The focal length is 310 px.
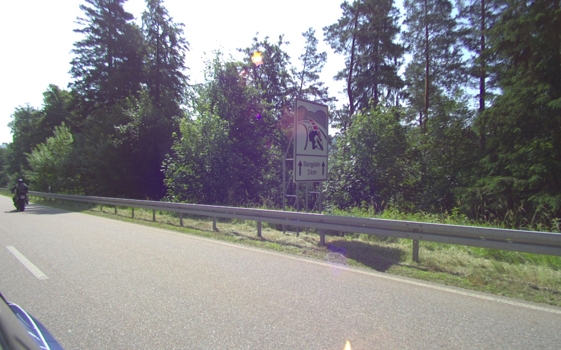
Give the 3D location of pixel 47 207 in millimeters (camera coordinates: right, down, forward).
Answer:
(-15344, 2115, 20012)

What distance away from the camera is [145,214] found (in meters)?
13.4

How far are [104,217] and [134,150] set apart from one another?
14.2 metres

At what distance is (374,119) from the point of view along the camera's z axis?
1485 cm

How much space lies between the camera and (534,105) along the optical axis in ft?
36.6

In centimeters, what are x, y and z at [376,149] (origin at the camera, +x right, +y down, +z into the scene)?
(454, -119, 1448)

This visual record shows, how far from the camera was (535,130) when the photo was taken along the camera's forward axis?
12.0 metres

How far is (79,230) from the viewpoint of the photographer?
980 cm

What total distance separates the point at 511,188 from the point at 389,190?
15.3ft

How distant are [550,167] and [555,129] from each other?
1991 millimetres

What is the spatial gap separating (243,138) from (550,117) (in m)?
17.0

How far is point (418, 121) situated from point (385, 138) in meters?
23.3

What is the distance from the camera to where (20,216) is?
14.7m

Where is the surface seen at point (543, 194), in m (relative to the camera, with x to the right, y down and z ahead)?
(10.20, 0.72, 11.88)

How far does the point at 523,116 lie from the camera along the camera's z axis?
11762 mm

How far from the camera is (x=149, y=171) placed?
2457cm

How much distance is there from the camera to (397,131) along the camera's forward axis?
13.6 m

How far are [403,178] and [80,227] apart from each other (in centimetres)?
1274

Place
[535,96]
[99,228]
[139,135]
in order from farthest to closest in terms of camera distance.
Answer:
[139,135] > [535,96] > [99,228]

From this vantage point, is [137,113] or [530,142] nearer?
[530,142]

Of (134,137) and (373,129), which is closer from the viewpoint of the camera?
(373,129)

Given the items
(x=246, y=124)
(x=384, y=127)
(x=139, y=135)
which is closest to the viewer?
(x=384, y=127)

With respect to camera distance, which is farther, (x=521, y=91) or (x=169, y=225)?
(x=521, y=91)
